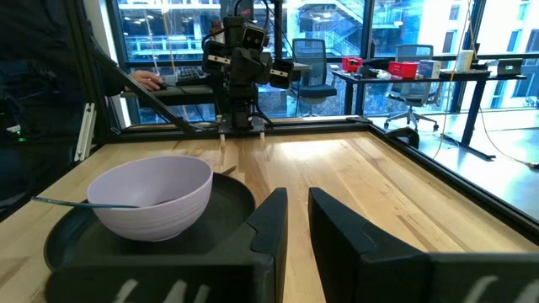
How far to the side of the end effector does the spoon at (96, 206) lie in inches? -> 7.7 in left
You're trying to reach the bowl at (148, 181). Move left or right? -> left
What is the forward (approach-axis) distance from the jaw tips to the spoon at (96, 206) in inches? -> 5.8 in
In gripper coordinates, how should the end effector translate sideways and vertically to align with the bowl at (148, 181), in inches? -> 7.8 in left and 5.0 in down
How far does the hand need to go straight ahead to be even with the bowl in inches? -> 10.4 in
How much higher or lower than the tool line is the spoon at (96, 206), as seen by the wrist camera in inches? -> 3.8 in down
